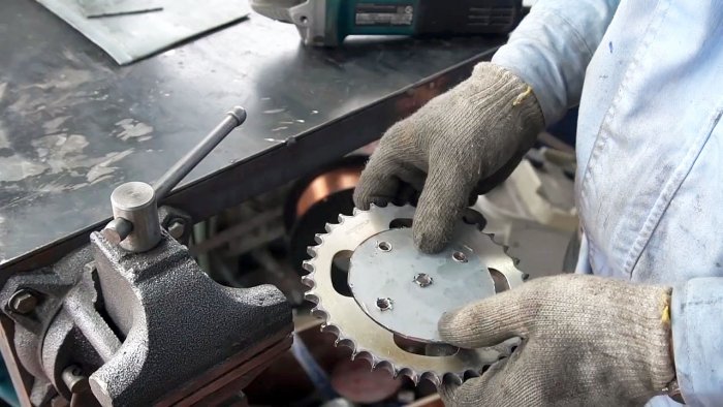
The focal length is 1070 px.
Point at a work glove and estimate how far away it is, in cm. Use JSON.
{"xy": [453, 151], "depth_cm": 95.8}
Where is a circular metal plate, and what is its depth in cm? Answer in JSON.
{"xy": [414, 282], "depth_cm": 91.3}
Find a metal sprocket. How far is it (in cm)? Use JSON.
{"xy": [374, 333], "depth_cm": 87.2}
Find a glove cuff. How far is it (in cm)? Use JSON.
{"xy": [506, 97], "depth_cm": 98.0}
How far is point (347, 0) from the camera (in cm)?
110.2
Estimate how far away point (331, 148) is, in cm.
102.4
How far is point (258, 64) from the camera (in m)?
1.09
